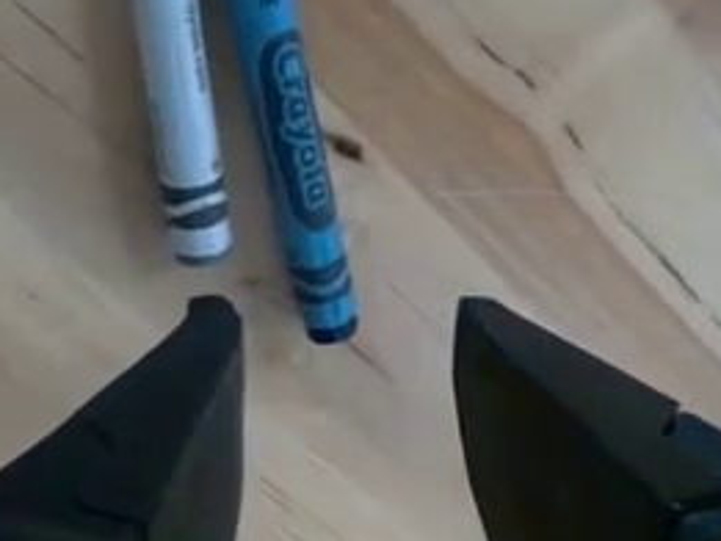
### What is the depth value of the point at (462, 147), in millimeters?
135mm

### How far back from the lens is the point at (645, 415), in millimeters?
77mm

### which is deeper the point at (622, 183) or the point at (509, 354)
the point at (622, 183)

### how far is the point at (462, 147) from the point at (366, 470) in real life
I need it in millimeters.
62mm

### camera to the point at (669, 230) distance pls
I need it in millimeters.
151mm

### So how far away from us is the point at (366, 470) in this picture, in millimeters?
163mm

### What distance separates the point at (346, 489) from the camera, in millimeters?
164mm

